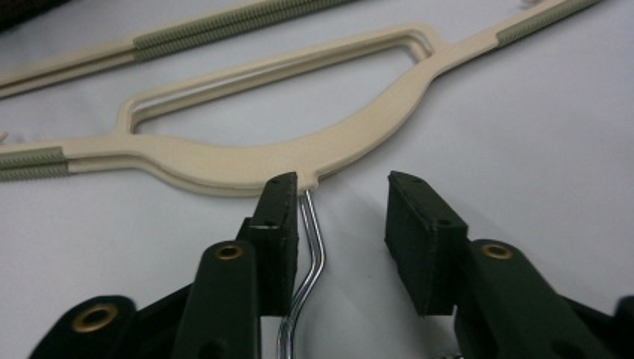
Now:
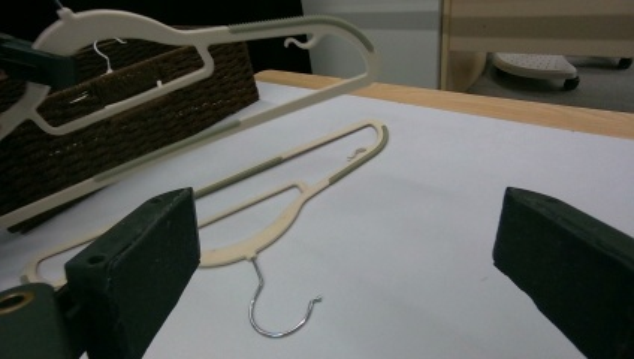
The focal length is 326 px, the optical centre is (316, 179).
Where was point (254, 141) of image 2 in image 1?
out of view
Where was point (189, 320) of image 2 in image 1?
hidden
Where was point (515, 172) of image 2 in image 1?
out of view
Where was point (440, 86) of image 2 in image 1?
out of view
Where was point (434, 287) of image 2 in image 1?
out of view
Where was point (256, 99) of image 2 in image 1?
out of view
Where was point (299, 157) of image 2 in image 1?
out of view
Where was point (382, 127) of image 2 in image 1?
out of view
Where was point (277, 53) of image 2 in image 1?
out of view
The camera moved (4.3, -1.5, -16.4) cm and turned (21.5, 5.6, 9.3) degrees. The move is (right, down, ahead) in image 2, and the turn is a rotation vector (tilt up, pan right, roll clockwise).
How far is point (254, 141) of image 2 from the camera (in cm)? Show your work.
Same point in image 1: out of view, so can't triangulate
Estimated depth ≈ 44.2 cm
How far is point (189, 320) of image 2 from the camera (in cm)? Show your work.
Same point in image 1: hidden, so can't triangulate
Estimated depth ≈ 24.0 cm
